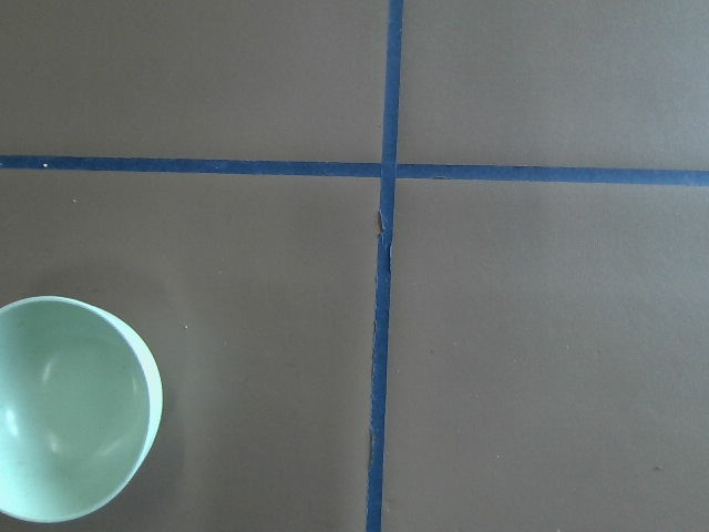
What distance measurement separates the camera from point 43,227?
0.375 metres

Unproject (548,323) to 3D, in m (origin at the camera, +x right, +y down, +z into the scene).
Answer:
(0.131, 0.040, 0.348)

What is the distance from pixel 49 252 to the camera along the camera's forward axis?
1.229ft

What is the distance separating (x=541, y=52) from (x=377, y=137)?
128mm

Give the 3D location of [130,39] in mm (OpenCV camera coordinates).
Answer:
(-166, -166, 376)

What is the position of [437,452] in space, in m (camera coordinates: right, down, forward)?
(0.055, 0.128, 0.349)

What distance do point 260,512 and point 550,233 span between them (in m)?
0.277

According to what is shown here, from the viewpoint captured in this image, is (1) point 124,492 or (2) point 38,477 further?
(1) point 124,492

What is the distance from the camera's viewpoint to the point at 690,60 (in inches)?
13.72

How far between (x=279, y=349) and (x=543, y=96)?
0.832ft

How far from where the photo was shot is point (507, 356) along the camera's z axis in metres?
0.348

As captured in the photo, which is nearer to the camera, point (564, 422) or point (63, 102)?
point (564, 422)

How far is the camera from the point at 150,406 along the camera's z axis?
312mm

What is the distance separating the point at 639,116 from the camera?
0.349 meters

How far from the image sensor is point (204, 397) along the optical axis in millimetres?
362

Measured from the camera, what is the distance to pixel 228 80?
14.56 inches

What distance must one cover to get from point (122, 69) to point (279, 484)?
32.0 centimetres

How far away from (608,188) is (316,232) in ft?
0.664

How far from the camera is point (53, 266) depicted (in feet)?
1.227

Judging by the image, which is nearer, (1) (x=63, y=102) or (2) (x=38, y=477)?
(2) (x=38, y=477)

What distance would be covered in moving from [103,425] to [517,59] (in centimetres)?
38.5
